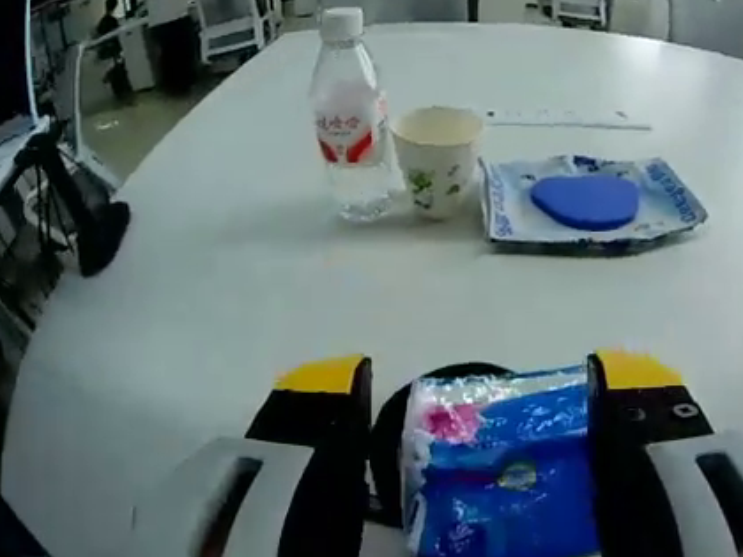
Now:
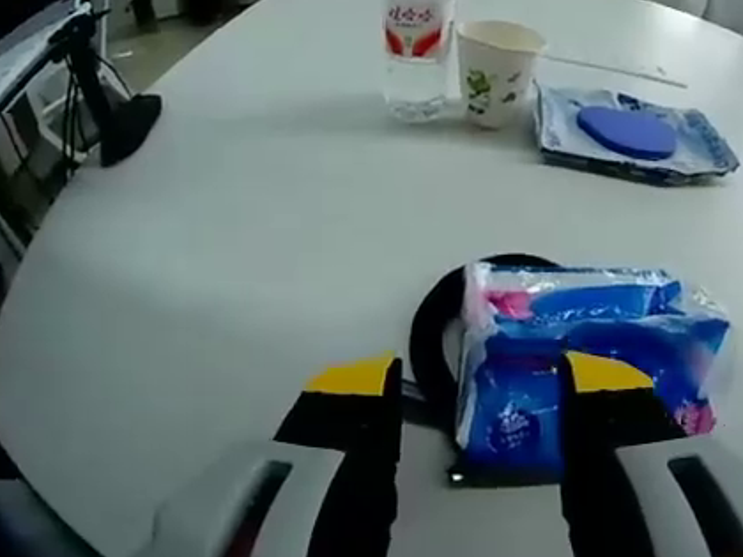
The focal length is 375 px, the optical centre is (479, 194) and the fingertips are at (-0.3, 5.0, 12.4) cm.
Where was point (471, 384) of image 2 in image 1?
[416, 501]
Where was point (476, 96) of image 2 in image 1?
[420, 191]
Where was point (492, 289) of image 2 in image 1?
[437, 405]
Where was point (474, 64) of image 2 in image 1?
[411, 163]
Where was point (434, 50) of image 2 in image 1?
[367, 154]
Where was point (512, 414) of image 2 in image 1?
[457, 525]
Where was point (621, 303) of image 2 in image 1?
[567, 408]
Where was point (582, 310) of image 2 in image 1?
[527, 421]
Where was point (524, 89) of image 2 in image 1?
[467, 177]
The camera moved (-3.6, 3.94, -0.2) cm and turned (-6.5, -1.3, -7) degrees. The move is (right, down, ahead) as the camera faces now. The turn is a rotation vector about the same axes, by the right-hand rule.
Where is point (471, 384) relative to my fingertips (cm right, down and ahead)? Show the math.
Match in image 1: (416, 501)
Lens distortion: too large to triangulate
Estimated depth ≈ 13.6 cm
Right of the camera ≈ -0.3 cm
Down from the camera ≈ 7.6 cm
From the fingertips = (right, down, depth) − fingertips = (-0.3, 7.6, 13.6) − (-0.3, 5.0, 12.4) = (0.0, 2.6, 1.2) cm
Would the fingertips close on that exact spot? no
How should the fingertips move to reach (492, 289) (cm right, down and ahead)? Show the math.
Match in image 1: (437, 405)
Lens distortion: too large to triangulate
Estimated depth ≈ 16.7 cm
Right of the camera = (x − centre x) × depth ÷ focal length = (492 − 479) × 16.7 ÷ 375 = 0.6 cm
Down from the camera = (y − centre y) × depth ÷ focal length = (289 − 194) × 16.7 ÷ 375 = 4.2 cm
From the fingertips = (right, down, depth) − fingertips = (0.6, 4.2, 16.7) − (-0.3, 5.0, 12.4) = (0.9, -0.8, 4.3) cm
Would the fingertips close on that exact spot? no
